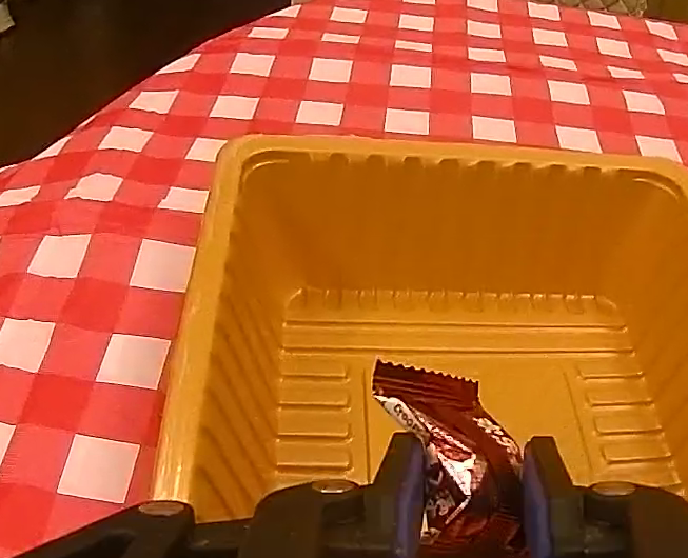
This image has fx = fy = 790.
(1) Need depth of the dark red candy wrapper seen at <446, 453> from the camera. [inches] Roughly is fine.
Solution: 6 inches
(2) Out of the spot at <59, 17> and the spot at <284, 471>, which one is the farther away?
Solution: the spot at <59, 17>
(3) What's the z-distance of the orange plastic tray seen at <454, 196> from the camera? [inches] Roughly is fine.
Solution: 14 inches
(4) How far away from the viewer does the spot at <159, 65> sit? [inches] Roughly is fine.
Solution: 87 inches
(5) please estimate depth for the spot at <135, 172>
[inches] Roughly is fine.
Solution: 17 inches
(6) How long would a straight line from the dark red candy wrapper seen at <446, 453> to the orange plastic tray seen at <454, 196> be? [inches] Roughly is fine.
Solution: 9 inches
(7) Can you tell me which is farther away, the spot at <210, 317> or the spot at <100, 311>?
Solution: the spot at <100, 311>
